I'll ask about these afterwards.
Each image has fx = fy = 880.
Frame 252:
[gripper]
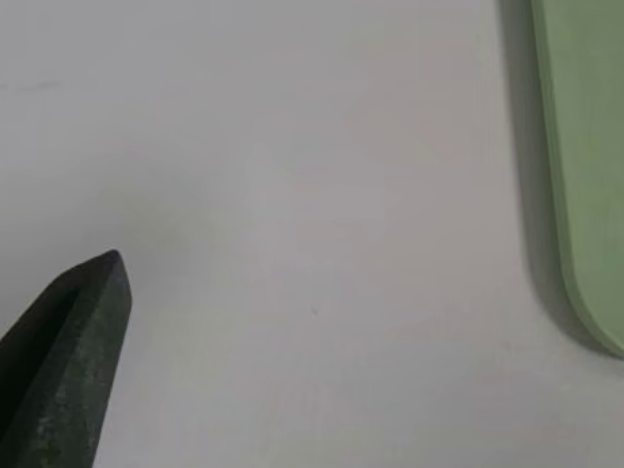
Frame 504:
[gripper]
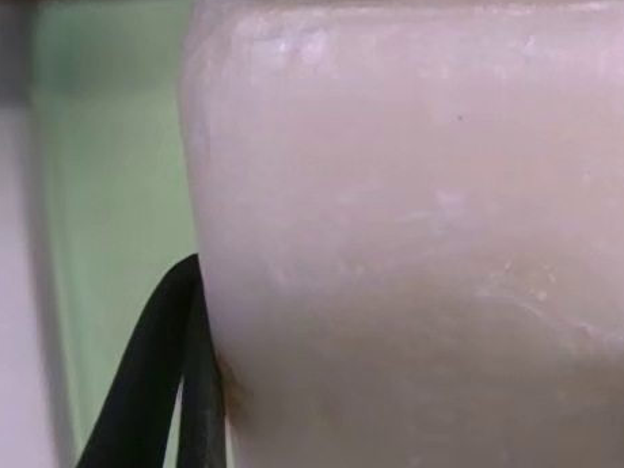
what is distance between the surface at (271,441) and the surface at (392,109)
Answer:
0.042 m
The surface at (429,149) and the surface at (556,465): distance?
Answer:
0.042 m
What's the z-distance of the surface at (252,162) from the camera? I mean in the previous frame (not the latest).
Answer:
0.260 m
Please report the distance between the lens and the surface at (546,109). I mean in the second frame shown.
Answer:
0.084 m
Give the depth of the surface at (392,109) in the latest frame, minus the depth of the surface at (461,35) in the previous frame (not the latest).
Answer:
-0.196 m
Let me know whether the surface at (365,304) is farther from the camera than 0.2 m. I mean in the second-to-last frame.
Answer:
yes
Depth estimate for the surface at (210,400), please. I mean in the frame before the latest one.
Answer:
0.245 m
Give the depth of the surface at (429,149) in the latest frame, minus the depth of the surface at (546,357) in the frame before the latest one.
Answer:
-0.182 m
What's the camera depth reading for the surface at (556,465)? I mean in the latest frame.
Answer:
0.100 m
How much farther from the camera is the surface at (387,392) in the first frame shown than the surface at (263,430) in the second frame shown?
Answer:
0.154 m
